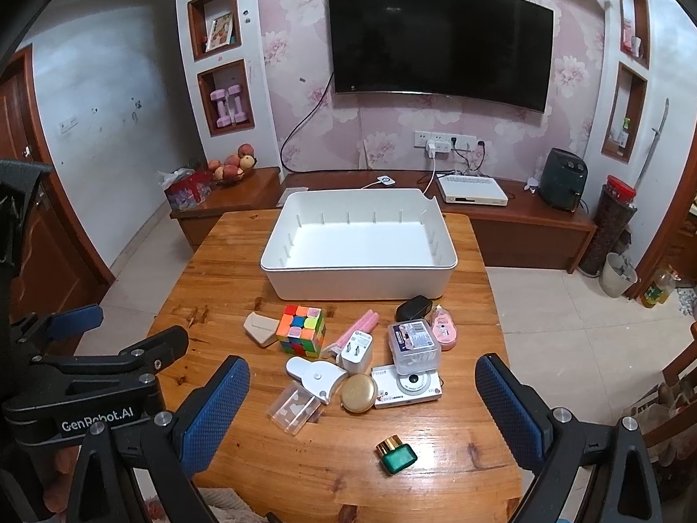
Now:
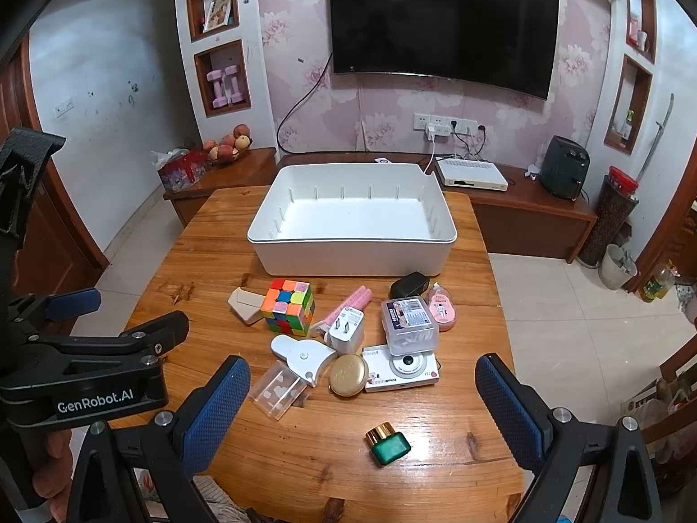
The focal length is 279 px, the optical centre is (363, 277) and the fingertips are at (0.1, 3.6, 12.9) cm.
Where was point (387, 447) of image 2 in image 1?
[395, 457]
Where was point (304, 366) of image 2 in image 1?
[317, 385]
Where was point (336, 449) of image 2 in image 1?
[349, 460]
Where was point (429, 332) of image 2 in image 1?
[433, 353]
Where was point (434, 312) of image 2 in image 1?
[437, 333]
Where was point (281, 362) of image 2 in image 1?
[296, 382]
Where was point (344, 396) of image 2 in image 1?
[355, 412]
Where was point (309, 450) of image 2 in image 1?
[323, 462]
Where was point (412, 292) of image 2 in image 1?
[416, 315]
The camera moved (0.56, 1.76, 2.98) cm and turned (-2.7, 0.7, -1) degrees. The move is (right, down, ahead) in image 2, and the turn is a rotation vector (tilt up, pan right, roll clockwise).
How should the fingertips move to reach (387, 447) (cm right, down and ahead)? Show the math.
In image 1: (395, 457)
Lens distortion: too large to triangulate
Depth by eye ≈ 24.2 cm
Right of the camera ≈ 2.4 cm
Down from the camera ≈ 17.1 cm
Offset = (right, down, depth) - fingertips = (2.4, 17.1, 24.2) - (0.1, 3.6, 12.9) = (2.3, 13.5, 11.3) cm
Between the fingers? no
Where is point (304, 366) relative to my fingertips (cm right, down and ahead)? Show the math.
In image 1: (317, 385)
Lens distortion: small
With the camera's turn undone = (317, 385) rotated by (2.7, -0.7, 1) degrees = (313, 370)
Parallax in x = 313 - 304 = 9 px, too small to triangulate
Depth by eye ≈ 32.3 cm
Right of the camera ≈ -7.2 cm
Down from the camera ≈ 10.8 cm
Offset = (right, down, depth) - fingertips = (-7.2, 10.8, 32.3) - (0.1, 3.6, 12.9) = (-7.3, 7.2, 19.4) cm
Between the fingers? no
